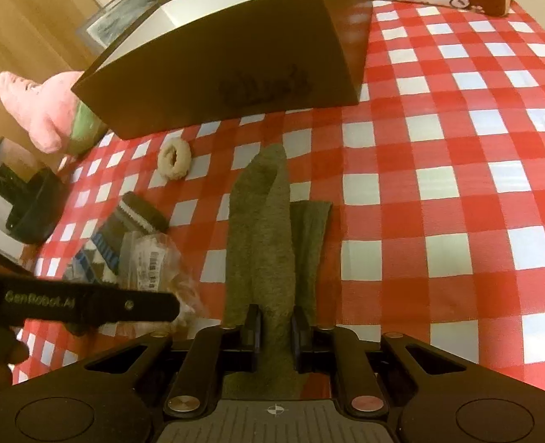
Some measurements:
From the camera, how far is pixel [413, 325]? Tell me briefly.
Measured from the camera, pixel [413, 325] is 15.2 cm away.
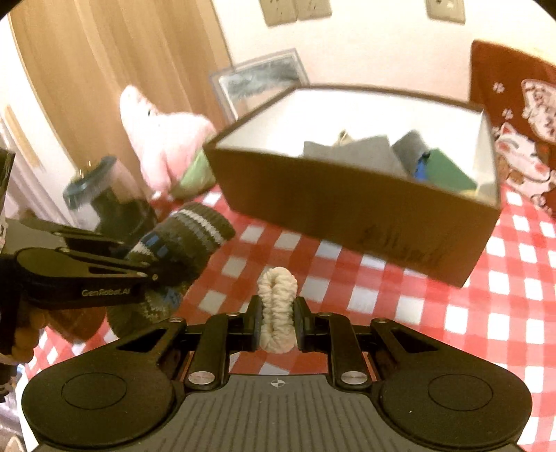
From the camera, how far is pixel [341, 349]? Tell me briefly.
Measured from the camera, pixel [341, 349] is 7.1 cm away.
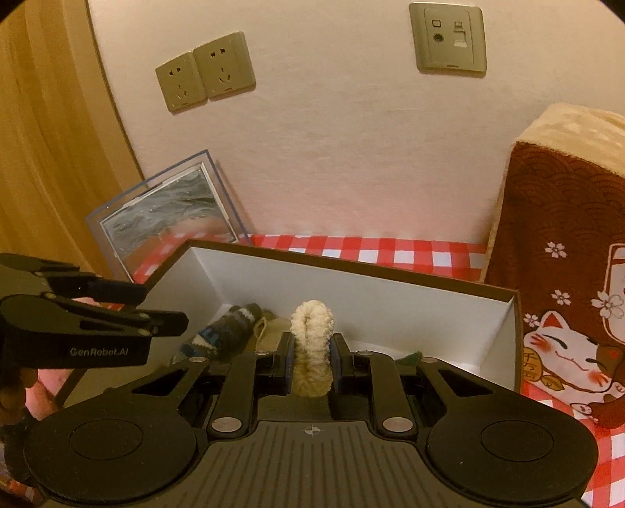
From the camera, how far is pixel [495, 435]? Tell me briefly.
Measured from the camera, pixel [495, 435] is 4.6 cm away.
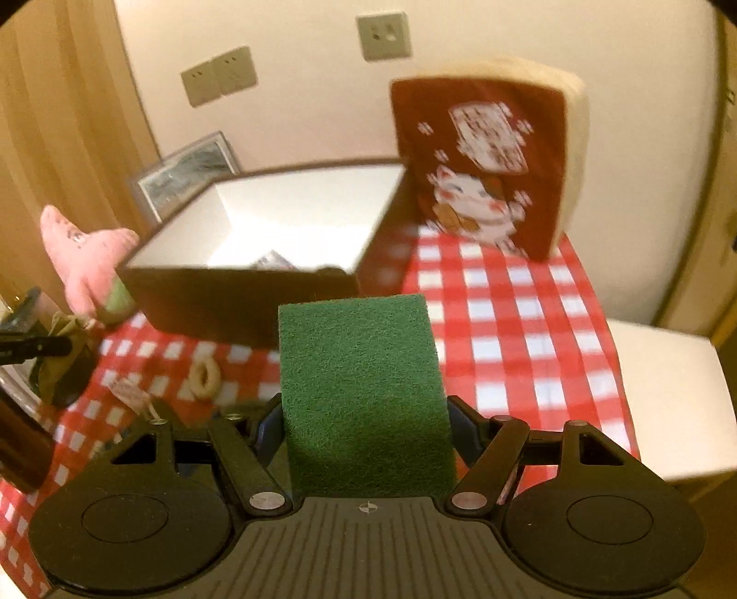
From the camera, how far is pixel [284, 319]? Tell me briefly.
Measured from the camera, pixel [284, 319] is 13.7 cm away.
